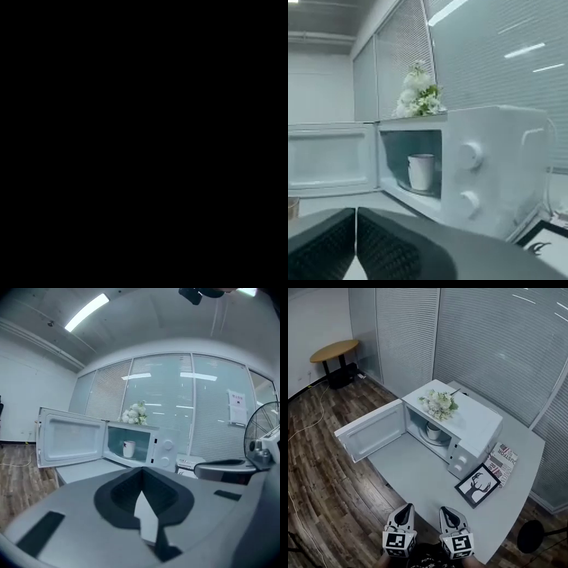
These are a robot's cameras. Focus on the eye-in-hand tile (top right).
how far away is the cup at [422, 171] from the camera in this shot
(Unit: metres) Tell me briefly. The range from the camera to the cup at [422, 171] is 0.476 m.
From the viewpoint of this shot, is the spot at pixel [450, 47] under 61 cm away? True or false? false
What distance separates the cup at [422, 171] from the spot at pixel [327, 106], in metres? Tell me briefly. The distance from the cup at [422, 171] to the spot at pixel [327, 106] is 2.950 m.
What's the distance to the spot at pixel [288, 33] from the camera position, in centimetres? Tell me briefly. Looking through the camera, the spot at pixel [288, 33] is about 186.5 cm away.
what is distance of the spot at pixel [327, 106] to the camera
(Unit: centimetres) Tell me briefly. From the viewpoint of this photo, the spot at pixel [327, 106] is 271.0 cm away.
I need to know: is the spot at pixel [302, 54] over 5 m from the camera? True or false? false
